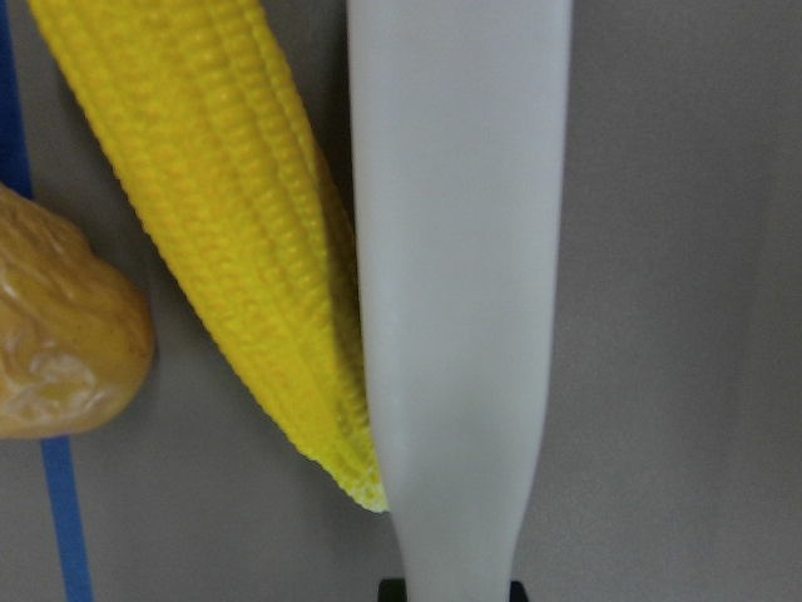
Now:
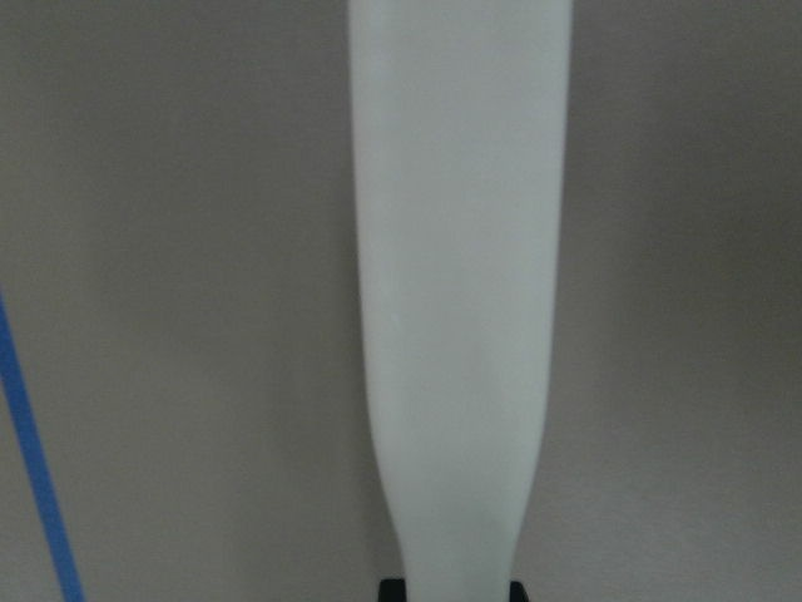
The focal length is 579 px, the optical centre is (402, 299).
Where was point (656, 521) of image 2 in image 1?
[749, 580]
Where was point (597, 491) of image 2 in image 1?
[698, 542]
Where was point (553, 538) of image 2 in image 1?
[636, 585]
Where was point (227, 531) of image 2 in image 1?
[265, 534]
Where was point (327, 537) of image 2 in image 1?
[384, 555]
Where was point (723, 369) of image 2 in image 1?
out of view
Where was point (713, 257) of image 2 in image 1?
out of view
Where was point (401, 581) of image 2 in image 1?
on the gripper
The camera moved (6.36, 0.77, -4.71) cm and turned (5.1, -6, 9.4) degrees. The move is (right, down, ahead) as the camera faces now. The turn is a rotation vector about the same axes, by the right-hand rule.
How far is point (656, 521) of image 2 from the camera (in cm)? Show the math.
In image 1: (749, 580)
Lens distortion: small
With the camera's turn undone = (749, 580) rotated by (-5.1, 6, -9.4) degrees = (909, 597)
Parallax in x = 909 - 656 = 253 px
Pixels from centre = 909 - 402 = 507 px
Depth = (focal length * move right - pixels from centre * move ahead) / parallax = (579 * 6.36 - 507 * (-4.71)) / 253 = (3682.44 - (-2387.97)) / 253 = 6070.41 / 253 = 24.0 cm
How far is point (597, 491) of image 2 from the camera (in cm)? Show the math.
In image 1: (698, 542)
Lens distortion: small
With the camera's turn undone = (698, 542) rotated by (-5.1, 6, -9.4) degrees = (839, 560)
Parallax in x = 839 - 597 = 242 px
Pixels from centre = 839 - 402 = 437 px
Depth = (focal length * move right - pixels from centre * move ahead) / parallax = (579 * 6.36 - 437 * (-4.71)) / 242 = (3682.44 - (-2058.27)) / 242 = 5740.71 / 242 = 23.7 cm
